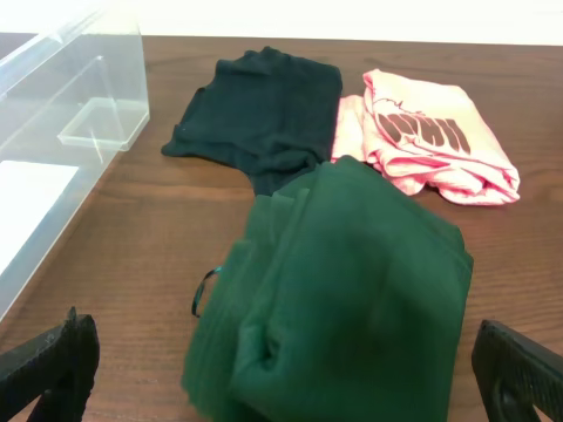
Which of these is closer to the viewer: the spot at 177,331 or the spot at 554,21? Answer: spot at 177,331
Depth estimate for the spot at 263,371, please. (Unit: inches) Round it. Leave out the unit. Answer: 6
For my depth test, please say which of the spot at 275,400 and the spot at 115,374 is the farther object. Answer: spot at 115,374
